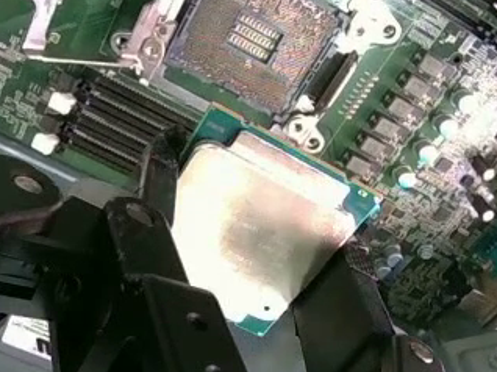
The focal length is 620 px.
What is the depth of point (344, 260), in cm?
14.7
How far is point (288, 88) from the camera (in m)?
0.26
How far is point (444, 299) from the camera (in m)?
0.32
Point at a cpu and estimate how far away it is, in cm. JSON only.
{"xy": [258, 218], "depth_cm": 14.8}
